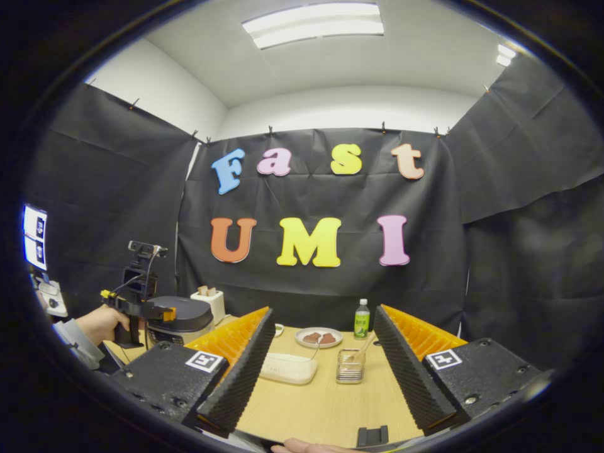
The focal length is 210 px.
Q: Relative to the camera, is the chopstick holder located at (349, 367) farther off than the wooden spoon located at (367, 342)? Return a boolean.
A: false
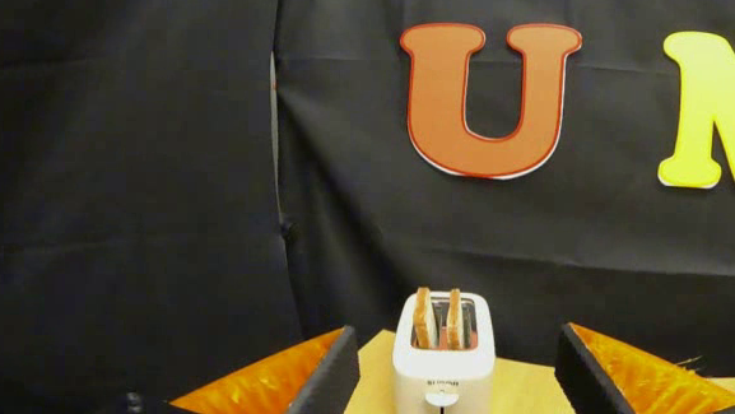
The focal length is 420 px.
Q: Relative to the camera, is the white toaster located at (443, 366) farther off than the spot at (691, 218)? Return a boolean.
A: false
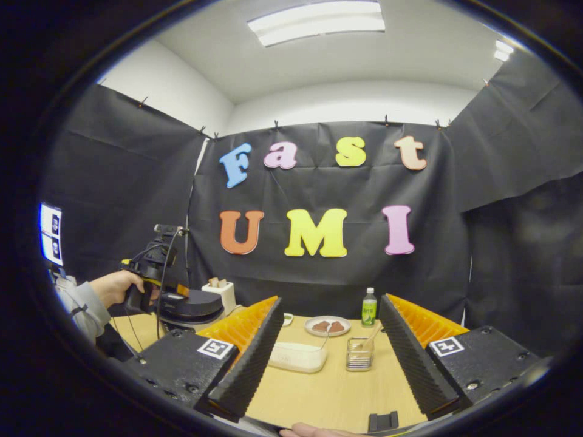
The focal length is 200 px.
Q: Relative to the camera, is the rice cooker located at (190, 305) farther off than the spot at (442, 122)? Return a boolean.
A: false
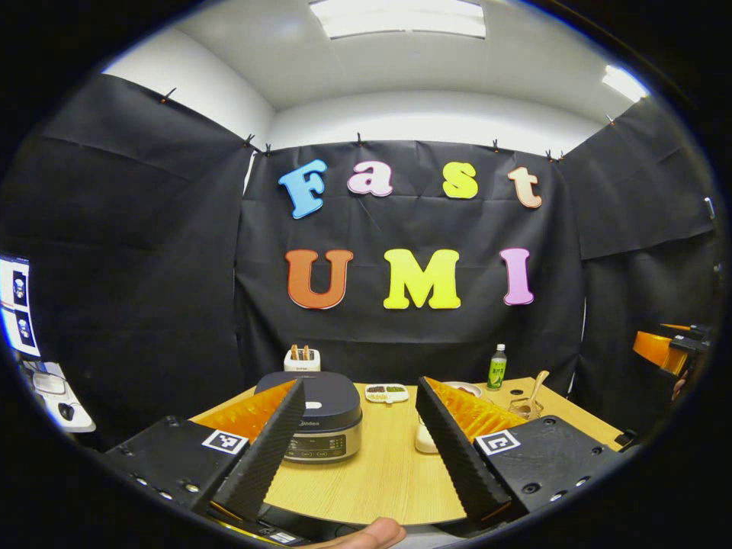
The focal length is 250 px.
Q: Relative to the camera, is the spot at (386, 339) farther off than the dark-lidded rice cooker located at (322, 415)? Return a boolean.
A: true
